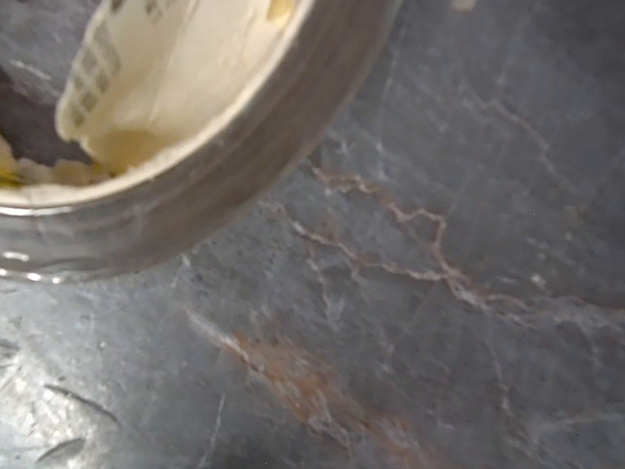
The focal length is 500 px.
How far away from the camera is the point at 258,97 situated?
6.5cm

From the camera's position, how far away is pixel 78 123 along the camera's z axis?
60 mm

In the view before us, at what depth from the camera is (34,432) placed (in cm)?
8.5

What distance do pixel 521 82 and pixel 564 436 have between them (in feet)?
0.20

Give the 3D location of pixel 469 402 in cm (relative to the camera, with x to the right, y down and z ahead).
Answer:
(2.8, 3.0, 9.9)

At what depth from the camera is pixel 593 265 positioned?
0.326ft

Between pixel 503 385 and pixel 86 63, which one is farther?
pixel 503 385

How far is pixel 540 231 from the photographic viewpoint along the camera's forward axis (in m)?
0.10

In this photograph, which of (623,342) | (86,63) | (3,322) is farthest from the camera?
(623,342)

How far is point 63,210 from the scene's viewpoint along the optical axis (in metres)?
0.06

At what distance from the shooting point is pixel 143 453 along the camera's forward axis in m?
0.09

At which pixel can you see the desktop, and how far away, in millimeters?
(510, 415), 101 millimeters

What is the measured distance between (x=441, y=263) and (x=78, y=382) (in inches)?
2.74

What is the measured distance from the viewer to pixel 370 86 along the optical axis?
88 mm

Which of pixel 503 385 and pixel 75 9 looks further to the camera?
pixel 503 385

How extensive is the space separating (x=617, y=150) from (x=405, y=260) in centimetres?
3.9

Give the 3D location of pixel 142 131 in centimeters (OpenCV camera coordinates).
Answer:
(-2.5, -1.4, 6.9)
